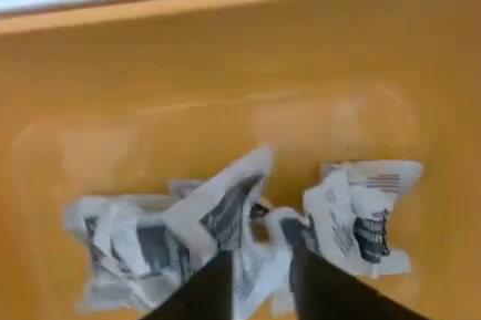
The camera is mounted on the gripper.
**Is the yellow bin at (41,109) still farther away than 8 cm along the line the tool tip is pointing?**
no

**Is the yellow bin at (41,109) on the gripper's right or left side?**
left

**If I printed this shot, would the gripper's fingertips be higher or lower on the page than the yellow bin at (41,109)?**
lower

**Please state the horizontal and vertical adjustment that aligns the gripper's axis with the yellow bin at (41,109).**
left by 8.7 cm and up by 4.0 cm

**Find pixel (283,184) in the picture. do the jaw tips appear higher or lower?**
lower

